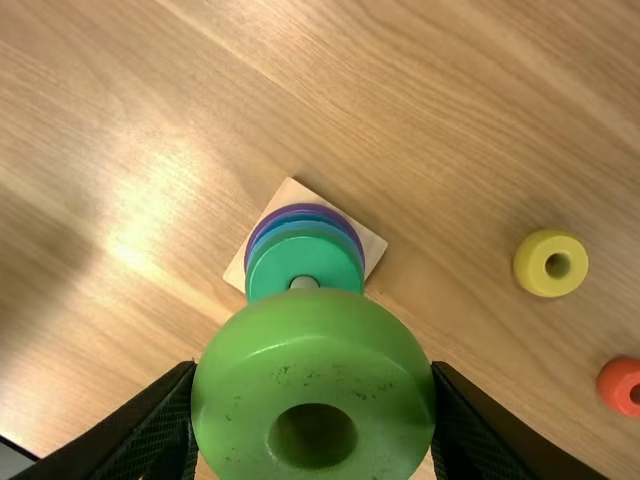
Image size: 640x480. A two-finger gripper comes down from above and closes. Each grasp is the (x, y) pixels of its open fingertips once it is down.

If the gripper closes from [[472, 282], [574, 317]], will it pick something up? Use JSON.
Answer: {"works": false, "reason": "slips"}

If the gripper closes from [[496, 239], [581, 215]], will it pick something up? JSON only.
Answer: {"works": false, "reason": "slips"}

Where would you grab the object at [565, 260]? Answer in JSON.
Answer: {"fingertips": [[524, 304], [560, 214]]}

